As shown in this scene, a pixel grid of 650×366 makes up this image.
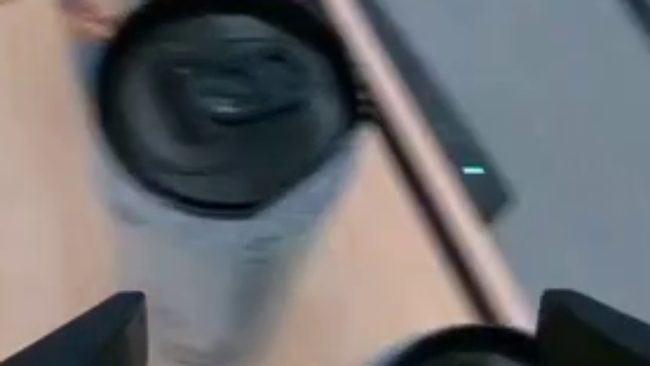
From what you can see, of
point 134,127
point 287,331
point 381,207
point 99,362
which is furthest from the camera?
point 381,207

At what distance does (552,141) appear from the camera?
4.553 feet

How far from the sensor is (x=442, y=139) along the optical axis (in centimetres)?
77.9

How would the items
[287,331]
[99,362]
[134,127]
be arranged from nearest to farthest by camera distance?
[99,362], [134,127], [287,331]

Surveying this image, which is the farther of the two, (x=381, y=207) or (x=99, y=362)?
(x=381, y=207)

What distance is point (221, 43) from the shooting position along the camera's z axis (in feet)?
0.520

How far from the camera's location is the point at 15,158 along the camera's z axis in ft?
0.970

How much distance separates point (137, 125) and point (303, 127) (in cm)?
3.3

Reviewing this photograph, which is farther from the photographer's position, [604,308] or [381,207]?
[381,207]

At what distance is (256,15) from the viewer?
0.538ft

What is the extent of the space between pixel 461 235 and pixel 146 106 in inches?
9.04

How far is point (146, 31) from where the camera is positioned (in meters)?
0.157

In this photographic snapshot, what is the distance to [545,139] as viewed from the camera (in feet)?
4.552

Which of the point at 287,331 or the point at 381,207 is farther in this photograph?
the point at 381,207

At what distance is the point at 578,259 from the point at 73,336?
131.2cm

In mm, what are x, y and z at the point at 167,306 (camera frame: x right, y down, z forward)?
(-41, 32, 194)

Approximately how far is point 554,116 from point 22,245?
1.252m

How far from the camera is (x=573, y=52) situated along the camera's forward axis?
1471mm

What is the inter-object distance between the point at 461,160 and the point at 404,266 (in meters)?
0.479

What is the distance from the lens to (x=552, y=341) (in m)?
0.104

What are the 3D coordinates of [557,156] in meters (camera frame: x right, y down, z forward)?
(0.411, -0.048, 1.379)

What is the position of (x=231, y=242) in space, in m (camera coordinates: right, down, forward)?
(-0.019, 0.012, 0.148)

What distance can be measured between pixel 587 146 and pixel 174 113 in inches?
53.01
